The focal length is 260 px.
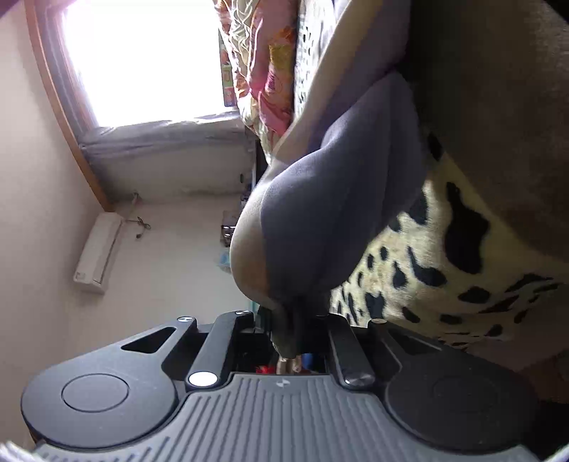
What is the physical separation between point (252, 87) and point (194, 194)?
5.639ft

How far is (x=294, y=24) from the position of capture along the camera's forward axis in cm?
58.2

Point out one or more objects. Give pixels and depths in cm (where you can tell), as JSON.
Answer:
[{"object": "bright window", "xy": [143, 60]}, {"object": "wall air conditioner", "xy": [99, 252], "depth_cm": 190.5}, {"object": "grey-lilac garment", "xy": [338, 214]}, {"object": "leopard-print blanket", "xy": [444, 266]}]

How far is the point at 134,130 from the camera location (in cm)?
172.3

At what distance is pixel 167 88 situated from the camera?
5.362ft

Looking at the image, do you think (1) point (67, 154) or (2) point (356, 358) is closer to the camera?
(2) point (356, 358)

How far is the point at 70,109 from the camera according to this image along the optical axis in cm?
154.3

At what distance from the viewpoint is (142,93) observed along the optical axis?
1627mm

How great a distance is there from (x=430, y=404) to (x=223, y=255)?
2078mm

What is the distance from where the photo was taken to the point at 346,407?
0.152 ft

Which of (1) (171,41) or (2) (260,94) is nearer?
(2) (260,94)

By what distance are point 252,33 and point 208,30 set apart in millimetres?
1040

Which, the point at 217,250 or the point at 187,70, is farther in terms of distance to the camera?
the point at 217,250

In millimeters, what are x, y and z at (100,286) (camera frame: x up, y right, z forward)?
(-394, -1500, 1820)

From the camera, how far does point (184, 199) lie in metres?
2.45

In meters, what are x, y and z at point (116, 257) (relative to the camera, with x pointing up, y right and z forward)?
(-0.162, -1.483, 2.061)

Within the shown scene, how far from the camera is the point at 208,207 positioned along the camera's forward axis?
2388 mm

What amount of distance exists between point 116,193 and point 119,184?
0.15m
